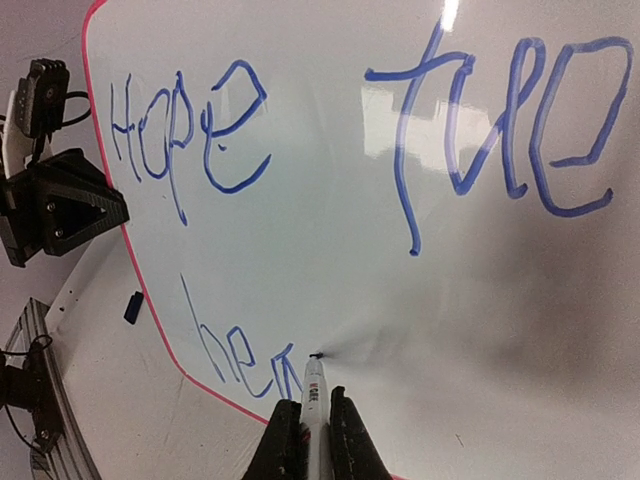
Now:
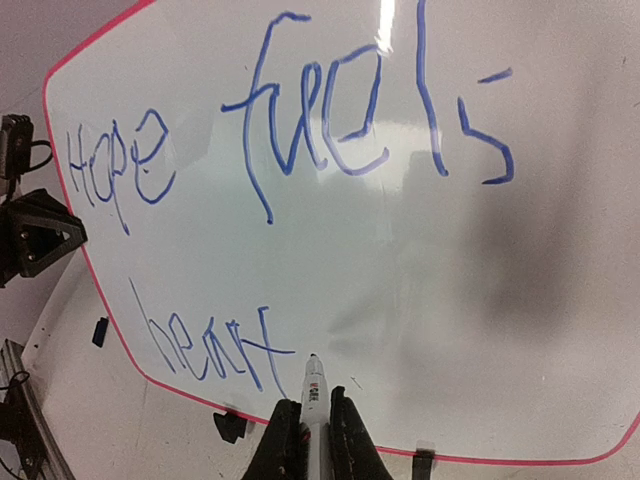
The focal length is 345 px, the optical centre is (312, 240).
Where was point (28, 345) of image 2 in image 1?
[53, 307]
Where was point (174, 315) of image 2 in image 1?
[237, 329]
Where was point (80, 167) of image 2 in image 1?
[125, 130]
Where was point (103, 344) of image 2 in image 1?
[136, 322]
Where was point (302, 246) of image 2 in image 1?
[453, 292]
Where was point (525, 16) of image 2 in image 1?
out of view
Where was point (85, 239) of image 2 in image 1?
[126, 219]
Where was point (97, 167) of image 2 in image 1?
[149, 133]
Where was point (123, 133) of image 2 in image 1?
[191, 91]
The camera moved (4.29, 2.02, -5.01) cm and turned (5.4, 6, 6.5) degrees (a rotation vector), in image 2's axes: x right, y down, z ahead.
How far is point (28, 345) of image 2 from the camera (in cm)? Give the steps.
Same point in image 1: (53, 307)
Lens distortion: too large to triangulate
Estimated depth: about 48.4 cm
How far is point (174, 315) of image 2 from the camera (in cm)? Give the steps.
Same point in image 1: (237, 329)
Lens distortion: too large to triangulate
Estimated depth: about 23.0 cm
